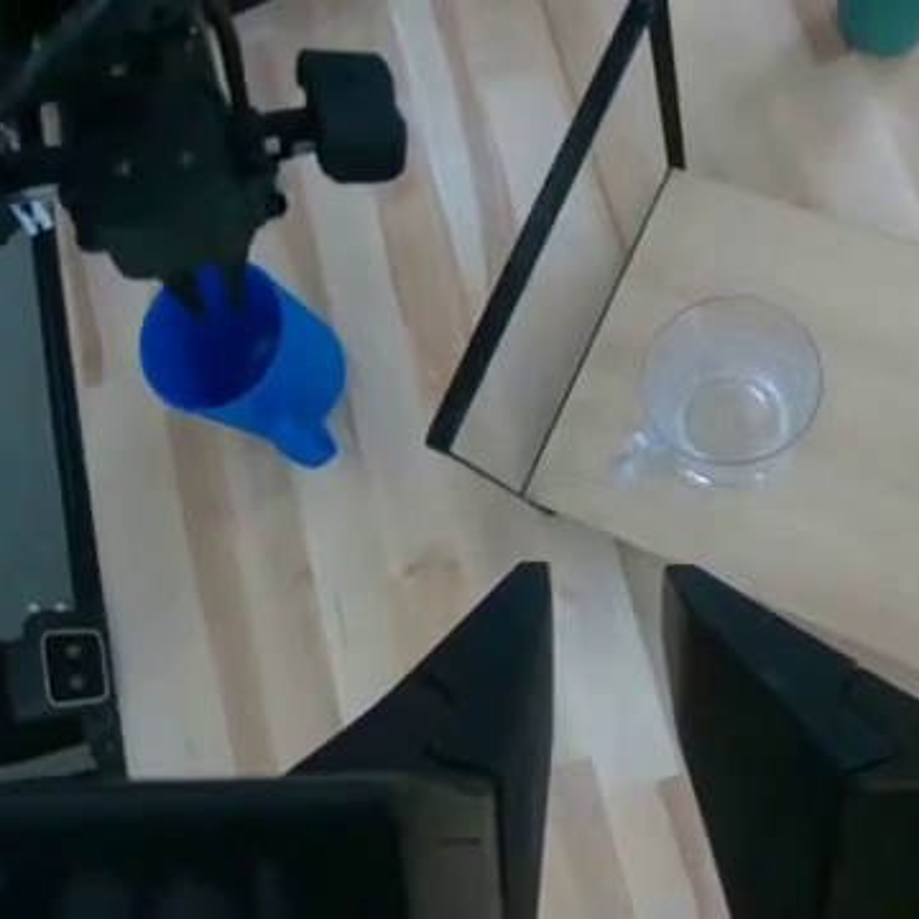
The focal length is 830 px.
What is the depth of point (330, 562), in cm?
49.0
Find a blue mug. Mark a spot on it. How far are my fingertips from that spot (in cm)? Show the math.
Where the fingertips would meet: at (629, 597), depth ≈ 10.9 cm
Blue mug: at (248, 343), depth ≈ 49.3 cm
Ahead = object depth − fingertip depth = 49.3 − 10.9 = 38.4 cm
Right of the fingertips ≈ -18.9 cm
Down from the fingertips ≈ -8.5 cm
Total distance = √(ahead² + right² + down²) = √(38.4² + (-18.9)² + (-8.5)²) = 43.6 cm
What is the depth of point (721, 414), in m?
0.420
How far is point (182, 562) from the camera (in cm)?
50.9
